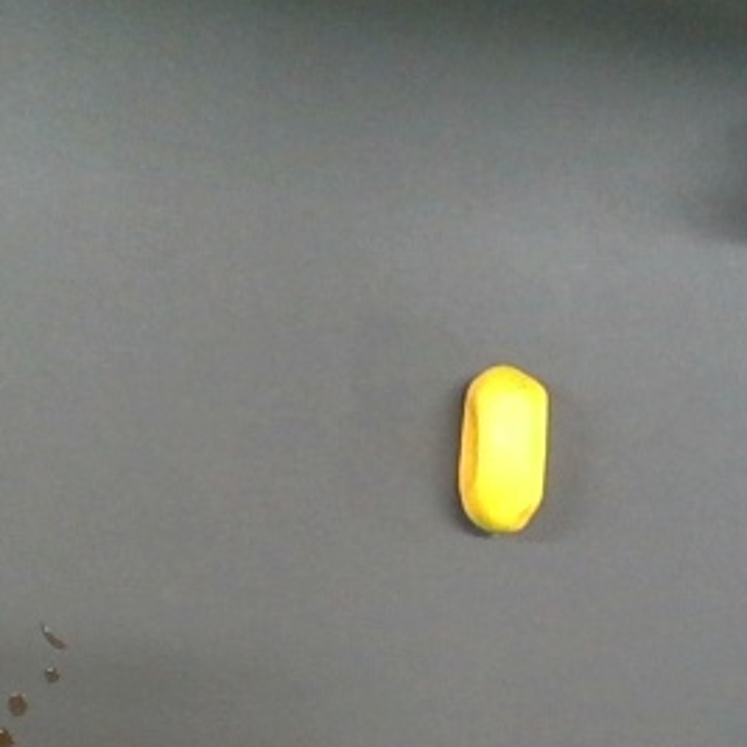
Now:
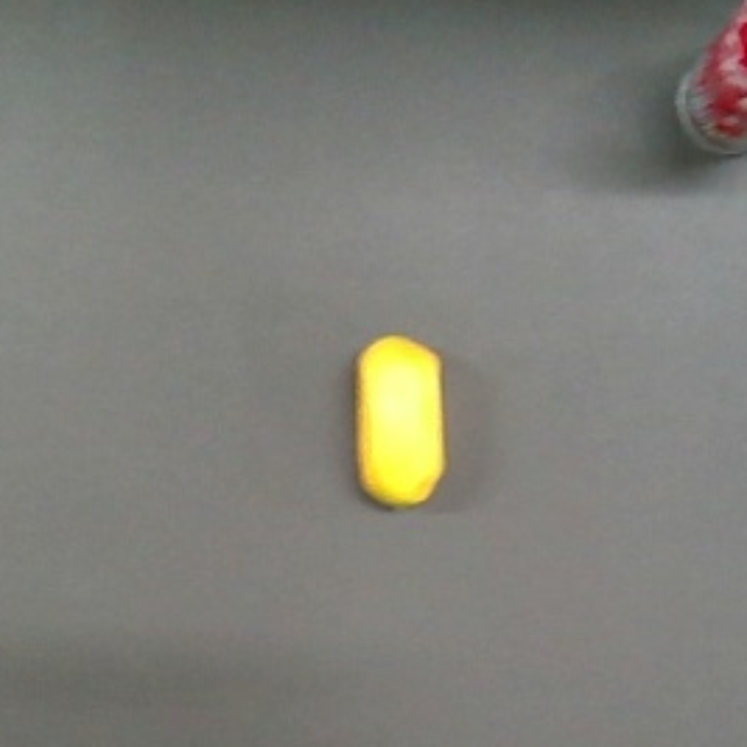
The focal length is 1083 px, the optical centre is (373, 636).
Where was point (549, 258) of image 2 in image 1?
[660, 300]
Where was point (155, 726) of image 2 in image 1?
[229, 734]
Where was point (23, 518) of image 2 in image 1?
[116, 520]
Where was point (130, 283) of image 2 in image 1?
[244, 295]
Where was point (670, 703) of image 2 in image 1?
[741, 743]
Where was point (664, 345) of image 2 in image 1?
out of view
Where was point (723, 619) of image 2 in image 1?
out of view
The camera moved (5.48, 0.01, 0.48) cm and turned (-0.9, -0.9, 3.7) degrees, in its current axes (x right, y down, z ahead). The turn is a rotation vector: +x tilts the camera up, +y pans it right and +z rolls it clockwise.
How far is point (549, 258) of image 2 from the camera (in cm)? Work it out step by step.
In image 1: (660, 300)
Lens distortion: small
With the camera's turn undone = (660, 300) rotated by (0.9, 0.9, -3.7) degrees = (657, 261)
Parallax in x = 657 - 549 = 108 px
Pixels from centre = 657 - 373 = 284 px
Depth = (focal length * move right - pixels from centre * move ahead) / parallax = (1083 * 5.48 - 284 * 0.48) / 108 = (5934.84 - 136.32) / 108 = 5798.52 / 108 = 53.7 cm
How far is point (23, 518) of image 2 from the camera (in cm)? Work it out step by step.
In image 1: (116, 520)
Lens distortion: small
With the camera's turn undone = (116, 520) rotated by (0.9, 0.9, -3.7) degrees = (126, 519)
Parallax in x = 126 - 23 = 103 px
Pixels from centre = 126 - 373 = -247 px
Depth = (focal length * move right - pixels from centre * move ahead) / parallax = (1083 * 5.48 - (-247) * 0.48) / 103 = (5934.84 - (-118.56)) / 103 = 6053.4 / 103 = 58.8 cm
